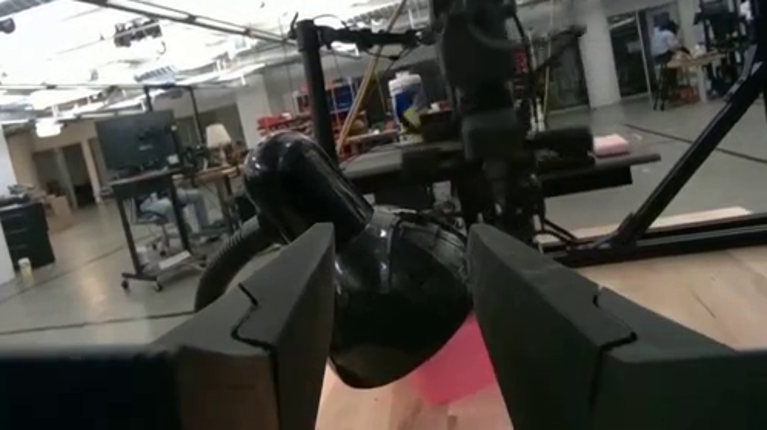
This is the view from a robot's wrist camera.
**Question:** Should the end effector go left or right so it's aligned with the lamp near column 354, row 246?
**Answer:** left

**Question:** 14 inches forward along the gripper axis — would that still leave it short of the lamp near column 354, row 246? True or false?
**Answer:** false

